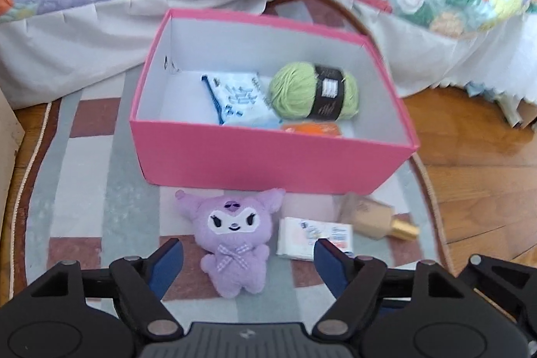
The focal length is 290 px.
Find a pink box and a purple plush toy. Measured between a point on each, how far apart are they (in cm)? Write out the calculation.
Pink box: at (269, 159), depth ≈ 27.3 cm
Purple plush toy: at (233, 235), depth ≈ 26.3 cm
Offset across the image ≈ 7.8 cm
Depth offset = 27.3 - 26.3 = 1.0 cm
Distance = sqrt(offset across the image^2 + depth offset^2) = sqrt(7.8^2 + 1.0^2) = 7.9 cm
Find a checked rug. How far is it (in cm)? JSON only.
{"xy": [88, 185], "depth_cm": 30.1}
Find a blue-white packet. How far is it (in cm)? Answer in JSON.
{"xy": [237, 98], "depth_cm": 36.8}
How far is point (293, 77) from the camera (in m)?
0.345
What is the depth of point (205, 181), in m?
0.308
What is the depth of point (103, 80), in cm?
38.4
